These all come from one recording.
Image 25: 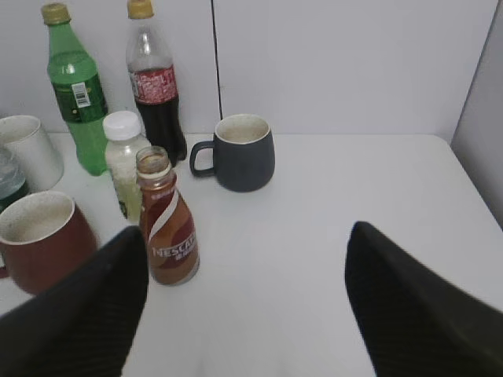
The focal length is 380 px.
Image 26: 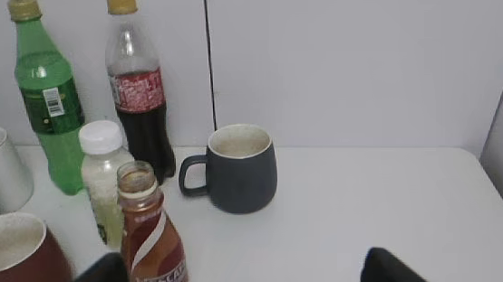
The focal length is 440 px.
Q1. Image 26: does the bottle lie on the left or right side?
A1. left

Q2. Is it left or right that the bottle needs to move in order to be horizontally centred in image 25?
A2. right

